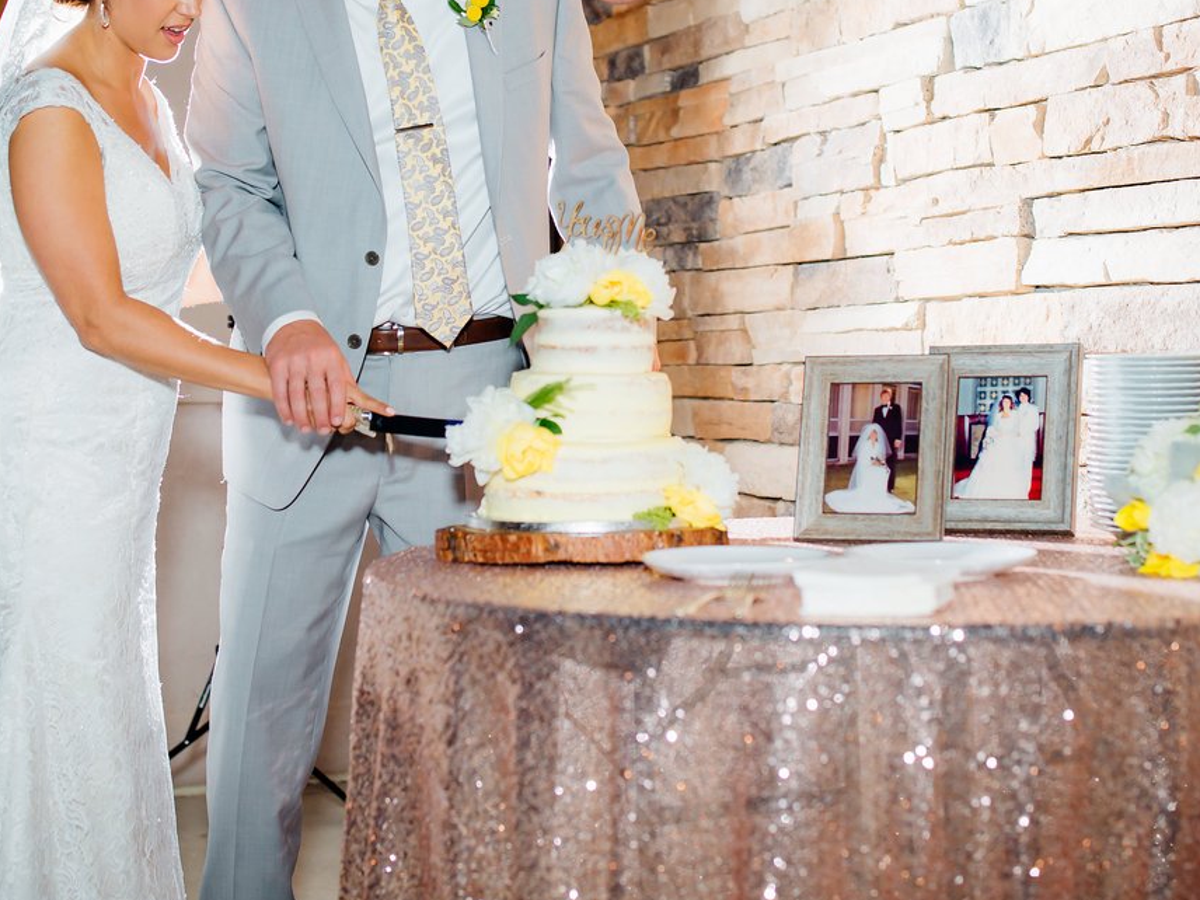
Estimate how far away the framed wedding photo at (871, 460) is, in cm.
203.7
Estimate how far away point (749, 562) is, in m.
1.698
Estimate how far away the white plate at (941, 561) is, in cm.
173.1
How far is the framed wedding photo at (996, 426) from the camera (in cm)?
206.2
